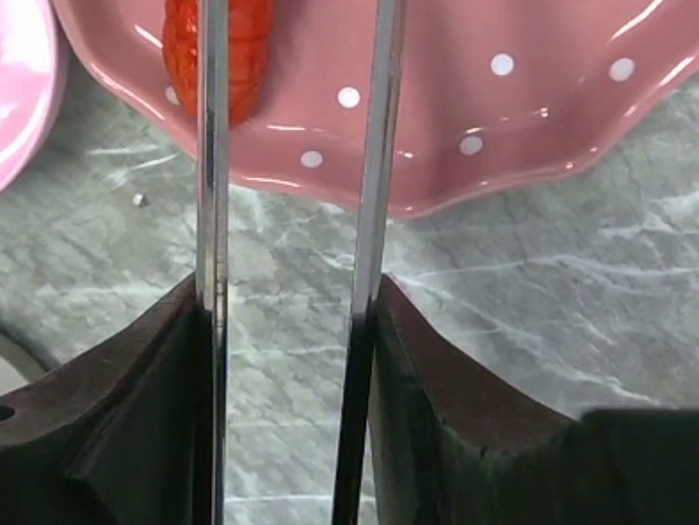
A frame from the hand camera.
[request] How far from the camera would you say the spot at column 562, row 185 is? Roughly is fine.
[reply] About 221 millimeters from the camera.
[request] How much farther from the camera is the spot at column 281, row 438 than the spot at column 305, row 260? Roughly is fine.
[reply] That's about 41 millimeters.
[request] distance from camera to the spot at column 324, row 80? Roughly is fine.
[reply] Estimated at 201 millimeters.
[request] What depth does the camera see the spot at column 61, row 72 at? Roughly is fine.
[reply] Close to 190 millimeters.
